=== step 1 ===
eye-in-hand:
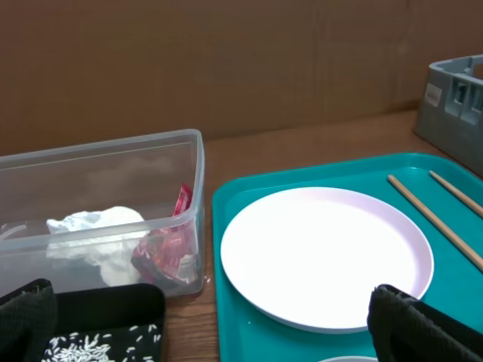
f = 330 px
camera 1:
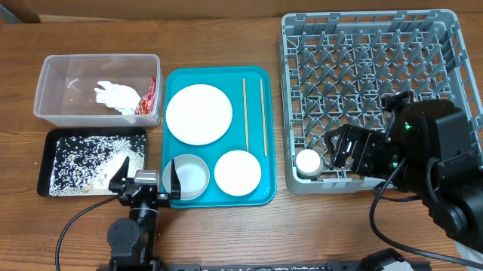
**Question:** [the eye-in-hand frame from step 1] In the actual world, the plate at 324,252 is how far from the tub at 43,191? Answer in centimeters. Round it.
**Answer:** 36 cm

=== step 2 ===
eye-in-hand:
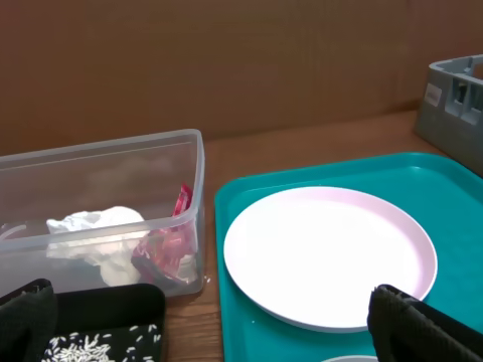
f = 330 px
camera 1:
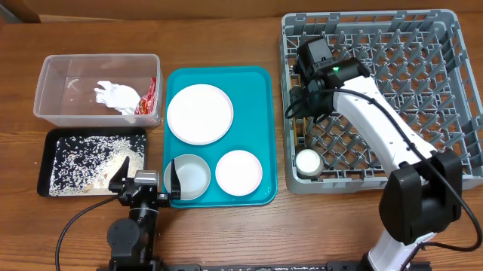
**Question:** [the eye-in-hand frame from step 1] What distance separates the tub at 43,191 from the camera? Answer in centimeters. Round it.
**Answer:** 43 cm

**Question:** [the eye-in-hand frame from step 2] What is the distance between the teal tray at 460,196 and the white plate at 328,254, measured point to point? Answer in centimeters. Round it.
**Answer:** 18 cm

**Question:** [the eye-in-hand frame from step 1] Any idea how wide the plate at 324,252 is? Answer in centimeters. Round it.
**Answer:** 18 cm

